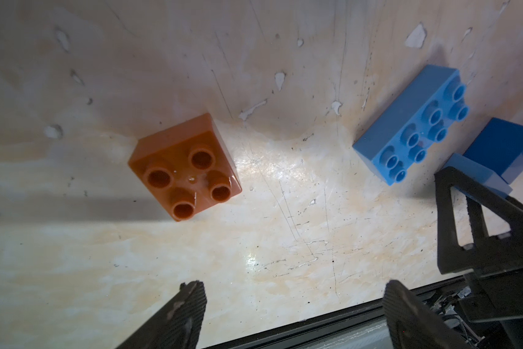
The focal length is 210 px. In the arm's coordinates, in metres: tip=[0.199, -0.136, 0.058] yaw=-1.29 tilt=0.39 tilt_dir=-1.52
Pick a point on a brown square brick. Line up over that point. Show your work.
Brown square brick: at (186, 166)
Going straight down, the gripper lands at: (262, 219)
Gap right in the picture: about -0.031 m
Gap up in the picture: about 0.054 m
Picture right, in the arm's axes = (cos(yaw), sin(yaw)) = (cos(-1.29), sin(-1.29)) = (0.277, -0.961)
Picture up, in the arm's axes = (-sin(yaw), cos(yaw)) = (0.961, 0.277)
Move = gap right * picture right + gap up * picture up = -0.031 * (0.277, -0.961) + 0.054 * (0.961, 0.277) = (0.043, 0.045) m
New position = tip + move = (0.199, -0.136) + (0.043, 0.045) = (0.242, -0.091) m
Length of the move = sqrt(0.043^2 + 0.045^2) = 0.062 m
Lined up already (within 0.02 m)? 0.062 >= 0.02, so no
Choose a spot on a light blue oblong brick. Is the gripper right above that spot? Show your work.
Light blue oblong brick: at (416, 124)
Going straight down, the gripper lands at: (262, 219)
Gap right in the picture: about 0.090 m
Gap up in the picture: about 0.054 m
Picture right, in the arm's axes = (cos(yaw), sin(yaw)) = (cos(-1.29), sin(-1.29)) = (0.277, -0.961)
Picture up, in the arm's axes = (-sin(yaw), cos(yaw)) = (0.961, 0.277)
Move = gap right * picture right + gap up * picture up = 0.090 * (0.277, -0.961) + 0.054 * (0.961, 0.277) = (0.077, -0.072) m
New position = tip + move = (0.199, -0.136) + (0.077, -0.072) = (0.276, -0.208) m
Length of the move = sqrt(0.077^2 + (-0.072)^2) = 0.105 m
Lined up (within 0.02 m)? 0.105 >= 0.02, so no
